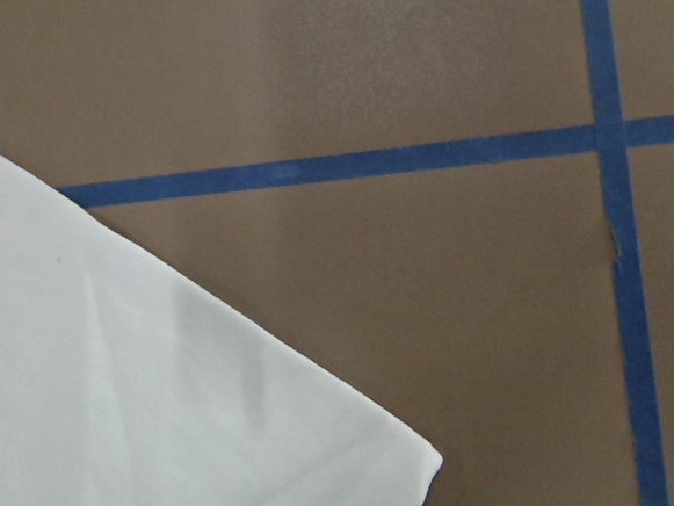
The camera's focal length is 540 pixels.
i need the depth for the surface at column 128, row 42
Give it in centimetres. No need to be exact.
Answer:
22
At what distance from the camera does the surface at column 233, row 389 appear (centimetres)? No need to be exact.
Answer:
21
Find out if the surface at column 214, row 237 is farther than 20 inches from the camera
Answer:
No
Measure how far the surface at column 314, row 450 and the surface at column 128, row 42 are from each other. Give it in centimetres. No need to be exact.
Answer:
18
